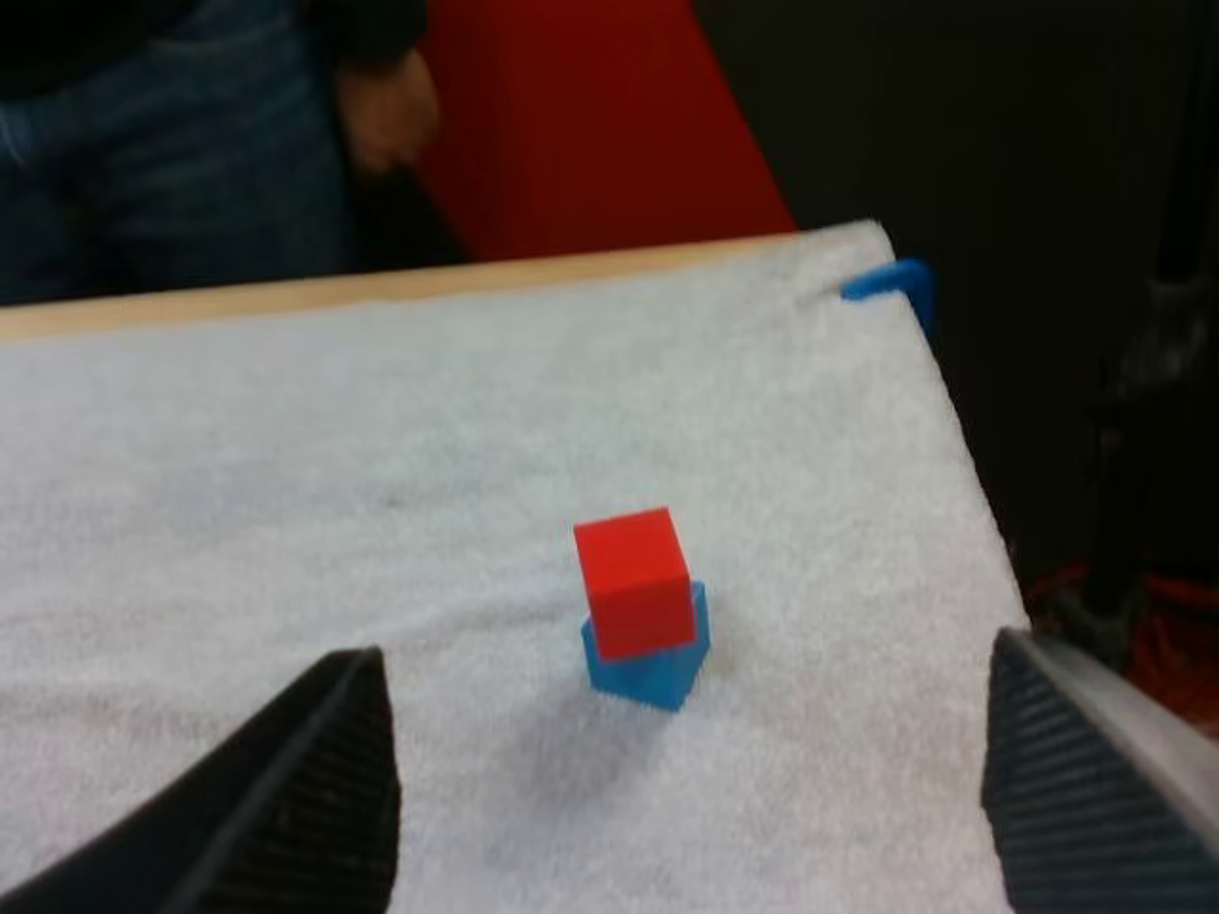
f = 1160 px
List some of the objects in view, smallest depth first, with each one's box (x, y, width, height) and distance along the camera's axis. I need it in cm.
- red cube: [575, 508, 122, 153]; 44.1 cm
- blue cube: [581, 581, 129, 131]; 47.3 cm
- white cloth: [0, 225, 1021, 689]; 60.9 cm
- blue plastic clamp: [840, 259, 95, 80]; 71.0 cm

